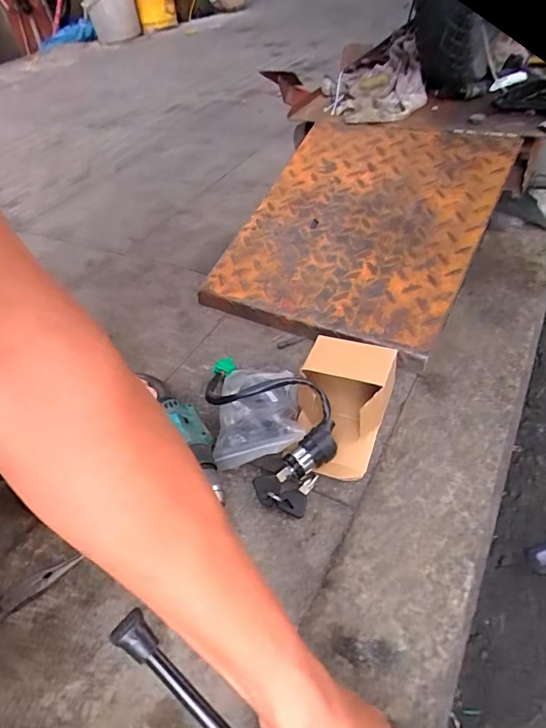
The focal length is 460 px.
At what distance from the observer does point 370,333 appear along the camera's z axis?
609mm

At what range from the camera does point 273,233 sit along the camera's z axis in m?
0.746

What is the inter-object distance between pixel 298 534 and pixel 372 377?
0.178m

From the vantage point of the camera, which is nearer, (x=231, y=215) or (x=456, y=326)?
(x=456, y=326)

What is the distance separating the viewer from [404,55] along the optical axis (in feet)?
3.337

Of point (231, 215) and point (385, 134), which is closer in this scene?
point (385, 134)

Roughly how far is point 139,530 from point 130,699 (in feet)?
0.841

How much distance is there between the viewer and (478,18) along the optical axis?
823 mm

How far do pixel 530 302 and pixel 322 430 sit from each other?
1.276ft

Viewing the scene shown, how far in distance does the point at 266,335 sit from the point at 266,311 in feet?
0.119

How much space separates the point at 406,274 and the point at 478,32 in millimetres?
595

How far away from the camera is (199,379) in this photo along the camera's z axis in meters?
0.626

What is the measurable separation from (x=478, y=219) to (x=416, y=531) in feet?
1.521

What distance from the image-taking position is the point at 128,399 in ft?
0.712

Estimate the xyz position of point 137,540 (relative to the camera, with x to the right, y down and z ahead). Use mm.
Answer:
(-63, 82, 214)

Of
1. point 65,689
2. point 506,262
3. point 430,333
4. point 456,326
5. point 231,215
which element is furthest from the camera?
point 231,215

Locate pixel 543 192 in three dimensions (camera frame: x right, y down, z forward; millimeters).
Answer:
(486, -308, 823)

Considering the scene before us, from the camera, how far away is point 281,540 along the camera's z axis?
0.451 metres

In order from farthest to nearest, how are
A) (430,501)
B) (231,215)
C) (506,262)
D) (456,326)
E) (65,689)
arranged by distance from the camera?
(231,215) → (506,262) → (456,326) → (430,501) → (65,689)

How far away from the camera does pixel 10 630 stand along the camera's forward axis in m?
0.415

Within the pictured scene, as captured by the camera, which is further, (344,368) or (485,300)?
(485,300)

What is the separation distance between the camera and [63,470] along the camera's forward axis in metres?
0.203

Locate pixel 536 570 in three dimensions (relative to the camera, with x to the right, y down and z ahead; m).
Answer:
(0.255, 0.200, 0.444)
